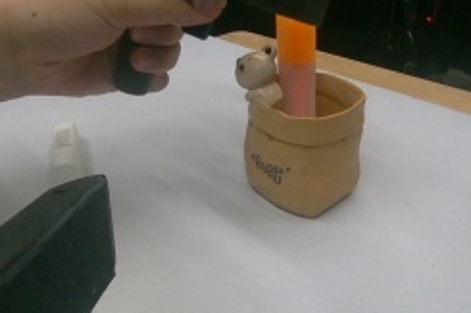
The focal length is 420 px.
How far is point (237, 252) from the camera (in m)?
0.263
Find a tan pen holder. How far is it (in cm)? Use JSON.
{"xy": [300, 150], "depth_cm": 25.8}
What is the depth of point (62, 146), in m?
0.341
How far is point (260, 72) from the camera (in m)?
0.261
